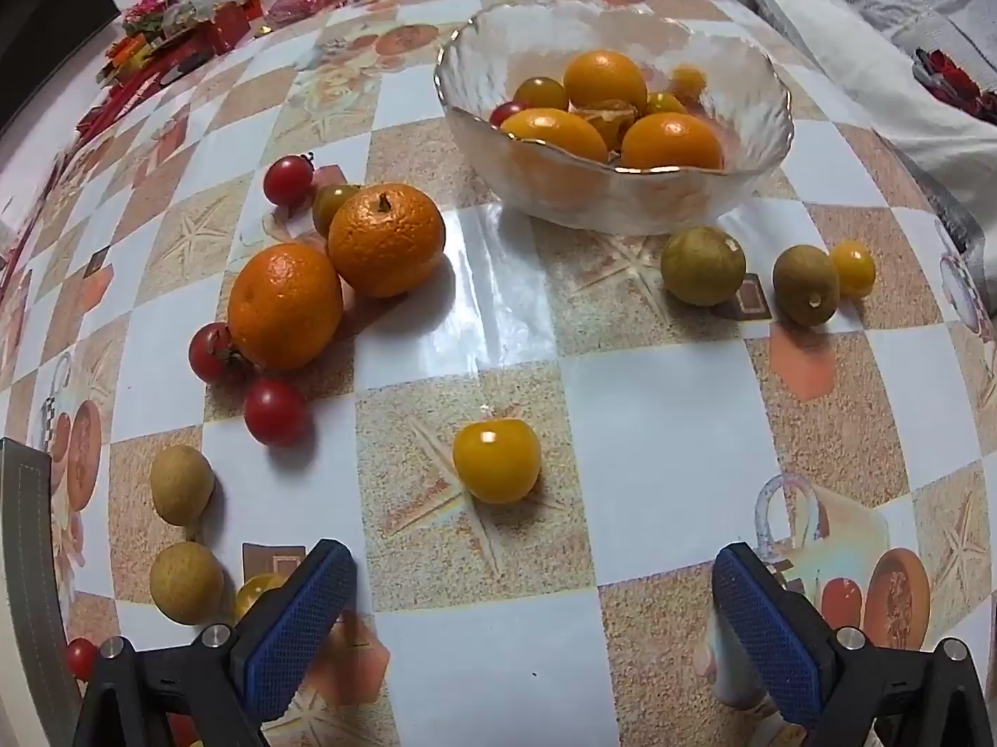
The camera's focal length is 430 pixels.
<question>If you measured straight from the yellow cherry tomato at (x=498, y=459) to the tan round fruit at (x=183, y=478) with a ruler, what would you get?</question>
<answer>10 centimeters</answer>
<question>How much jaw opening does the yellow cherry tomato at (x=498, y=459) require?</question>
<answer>2 centimeters</answer>
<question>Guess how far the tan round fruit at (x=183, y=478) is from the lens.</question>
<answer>10 centimeters</answer>
